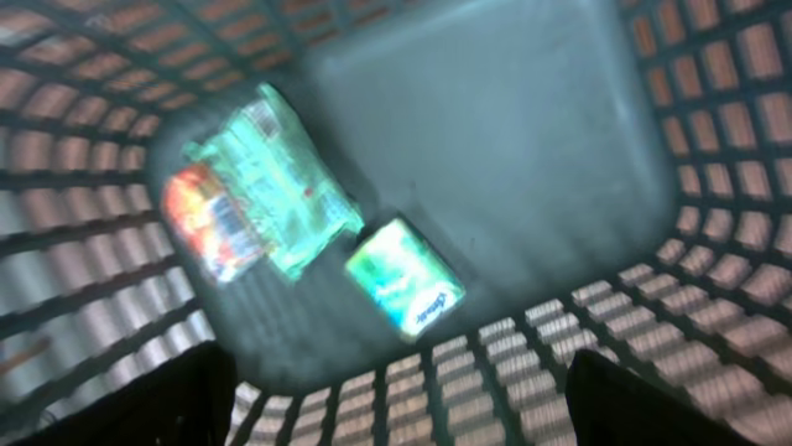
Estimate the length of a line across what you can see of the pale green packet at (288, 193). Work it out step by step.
True size: about 11.2 cm
Endpoints: (229, 119), (327, 243)
Size in the image = sqrt((327 - 229)^2 + (243 - 119)^2) = 158 px
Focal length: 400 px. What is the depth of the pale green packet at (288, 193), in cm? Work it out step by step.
Depth = focal length * true size / size in the image = 400 * 11.2 / 158 = 28.4 cm
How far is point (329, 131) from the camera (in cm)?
30.2
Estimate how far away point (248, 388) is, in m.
0.31
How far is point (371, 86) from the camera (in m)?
0.30
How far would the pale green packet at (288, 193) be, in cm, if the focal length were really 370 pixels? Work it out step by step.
Depth = focal length * true size / size in the image = 370 * 11.2 / 158 = 26.2 cm
